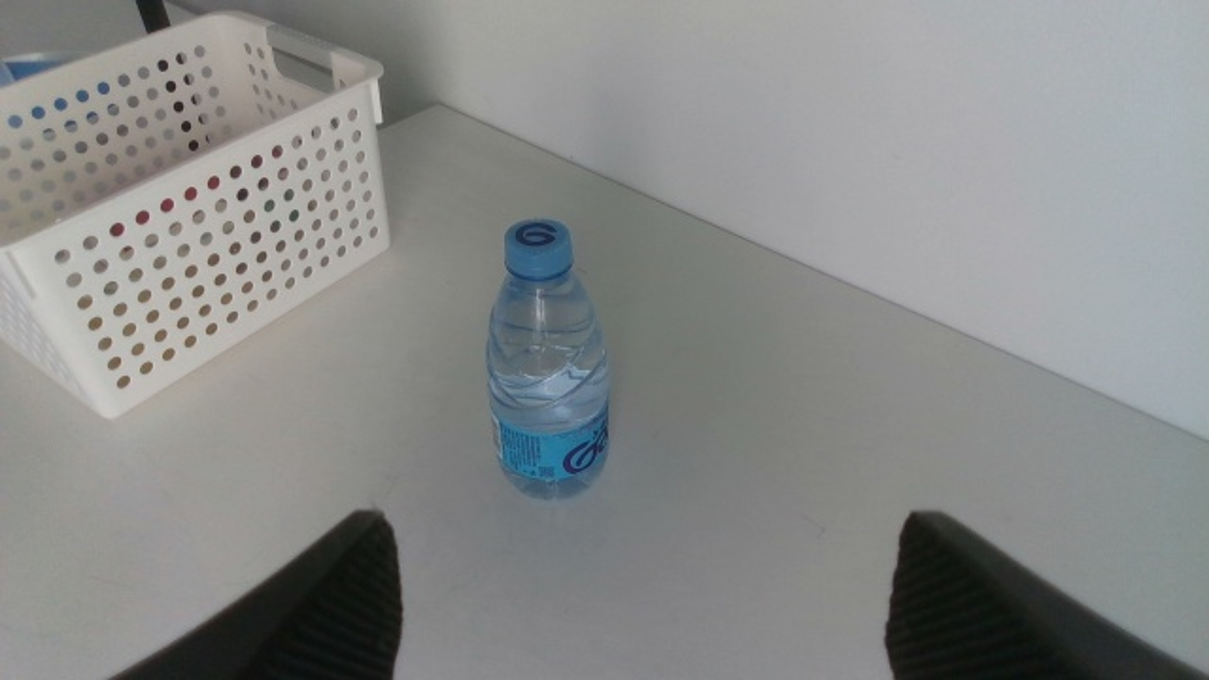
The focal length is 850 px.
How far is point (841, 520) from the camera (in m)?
0.489
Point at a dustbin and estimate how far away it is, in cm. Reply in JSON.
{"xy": [189, 208], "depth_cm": 50.7}
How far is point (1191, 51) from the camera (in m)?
0.429
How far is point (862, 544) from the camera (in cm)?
47.7
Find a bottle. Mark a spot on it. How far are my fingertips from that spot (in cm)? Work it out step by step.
Where the fingertips would meet: pixel (651, 566), depth ≈ 11.9 cm
Bottle: pixel (550, 369), depth ≈ 42.7 cm
Forward = object depth - fingertip depth = 42.7 - 11.9 = 30.8 cm
Right of the fingertips ≈ -3.3 cm
Down from the fingertips ≈ -1.6 cm
Straight-line distance = sqrt(forward^2 + right^2 + down^2) = sqrt(30.8^2 + (-3.3)^2 + (-1.6)^2) = 31.0 cm
